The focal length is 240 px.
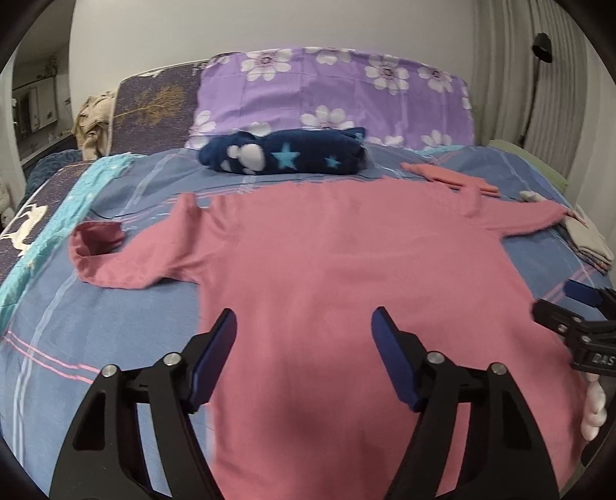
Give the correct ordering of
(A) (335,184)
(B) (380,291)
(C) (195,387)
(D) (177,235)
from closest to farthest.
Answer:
(C) (195,387) → (B) (380,291) → (D) (177,235) → (A) (335,184)

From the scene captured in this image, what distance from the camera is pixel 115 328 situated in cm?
17.4

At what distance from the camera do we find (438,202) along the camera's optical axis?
0.353 meters

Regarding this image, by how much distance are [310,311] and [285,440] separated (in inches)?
4.29

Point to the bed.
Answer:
(96, 308)

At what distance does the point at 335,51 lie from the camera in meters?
0.832

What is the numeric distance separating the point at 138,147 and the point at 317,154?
95.3cm

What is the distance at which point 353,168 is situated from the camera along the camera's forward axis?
421mm

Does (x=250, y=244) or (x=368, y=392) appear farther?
(x=250, y=244)

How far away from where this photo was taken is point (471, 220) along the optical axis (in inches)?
12.40

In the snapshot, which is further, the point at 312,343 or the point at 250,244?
the point at 250,244

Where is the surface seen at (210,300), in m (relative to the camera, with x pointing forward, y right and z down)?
(0.199, -0.085, 0.045)

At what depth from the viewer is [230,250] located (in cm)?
25.9

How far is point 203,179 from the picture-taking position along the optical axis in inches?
18.50

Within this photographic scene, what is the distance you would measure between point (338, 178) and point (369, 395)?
35.7 cm

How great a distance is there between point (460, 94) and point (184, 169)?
4.692 ft

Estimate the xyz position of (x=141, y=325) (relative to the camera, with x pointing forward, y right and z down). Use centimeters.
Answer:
(18.0, -15.7, 7.3)

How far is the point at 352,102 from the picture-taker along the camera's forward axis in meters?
0.907
